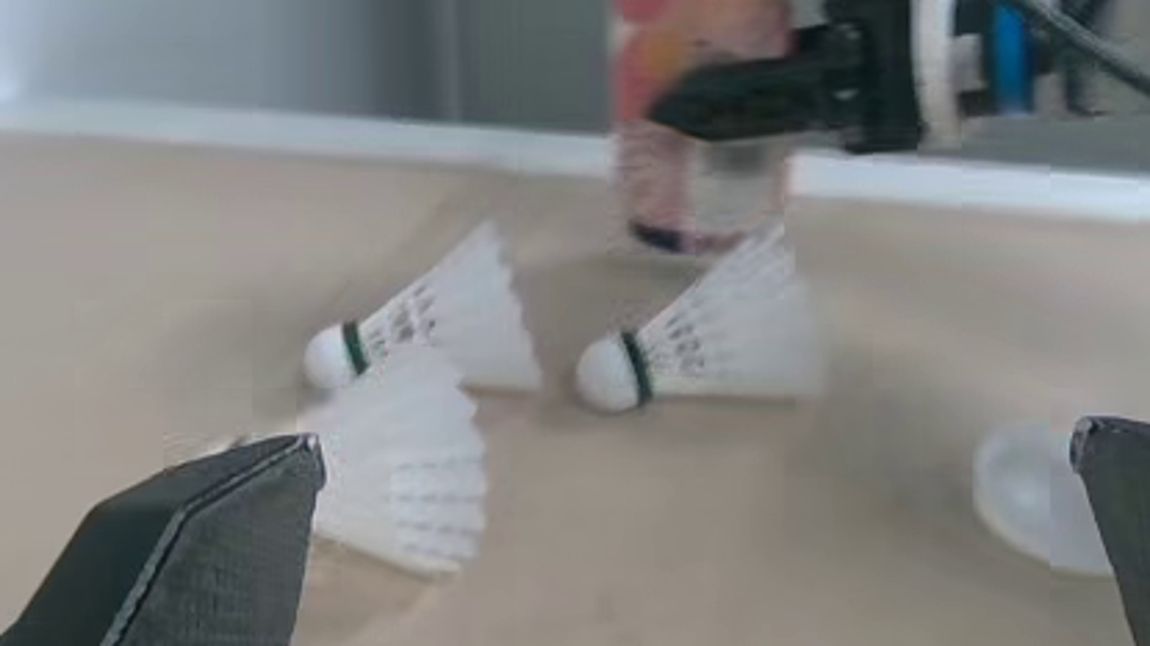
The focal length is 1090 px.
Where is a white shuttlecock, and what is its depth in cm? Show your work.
Pixel: (461, 309)
Endpoints: (305, 369), (519, 303)
Size in pixels = sqrt((519 - 305)**2 + (369 - 303)**2) = 224 px
Real size ~ 7.5 cm
Distance = focal length * real size / size in pixels = 1090 * 7.5 / 224 = 36.5 cm
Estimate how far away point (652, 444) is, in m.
0.344
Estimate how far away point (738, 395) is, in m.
0.373
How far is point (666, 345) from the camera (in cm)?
34.6
